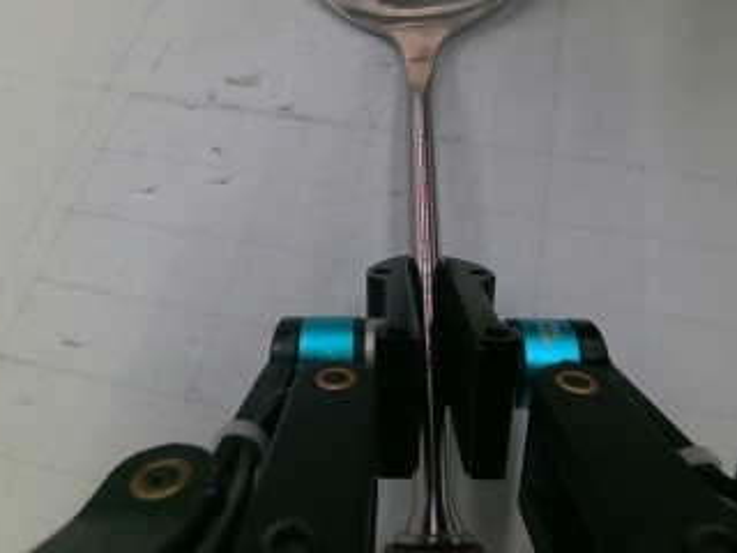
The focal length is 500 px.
> Is the handle at <422, 197> nearer than 11 in to the camera or not? Return a boolean.
true
> Can you tell how far the spot at <682, 148> is from the camera (inches)? No need to be exact. Use a full sentence.
Along the camera's viewing axis, the spot at <682, 148> is 5 in out.
> how much further is the spot at <420, 42> than the spot at <701, 259> from the cam
(Unit: inches) No need to be exact. Use a full sentence.
The depth of the spot at <420, 42> minus the depth of the spot at <701, 259> comes out to 1 in.
> In terms of distance from the camera, by what margin does the spot at <719, 217> exceed the spot at <399, 353> (inches)? No need to be exact. Use a full sentence.
The depth of the spot at <719, 217> exceeds that of the spot at <399, 353> by 2 in.
> Compute the norm of the vector from the handle at <422, 197> to the spot at <719, 217>. (Unit: inches) No need to be exact. Use a full sentence.
Taking depth into account, the handle at <422, 197> and the spot at <719, 217> are 3 in apart.
> Guess how far the spot at <659, 374> is from the lens. (Unit: inches) No need to be exact. Use a full sentence.
The z-distance from the camera to the spot at <659, 374> is 4 in.
